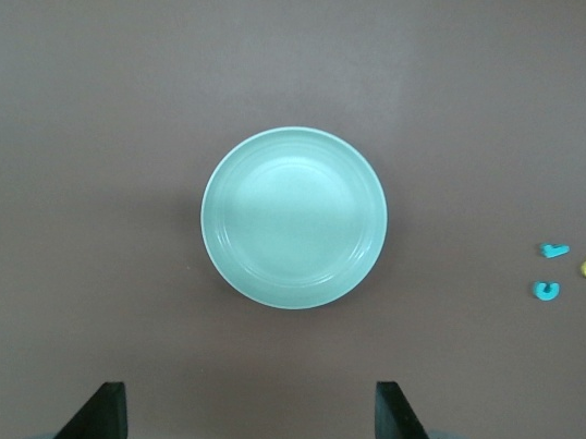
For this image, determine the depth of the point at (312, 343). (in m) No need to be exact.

0.50 metres

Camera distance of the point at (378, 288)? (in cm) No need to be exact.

49 centimetres

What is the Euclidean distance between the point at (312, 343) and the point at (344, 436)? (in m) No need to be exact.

0.14 metres

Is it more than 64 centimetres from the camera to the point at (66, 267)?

no

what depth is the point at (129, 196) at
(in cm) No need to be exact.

47 centimetres

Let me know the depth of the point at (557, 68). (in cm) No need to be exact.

45 centimetres

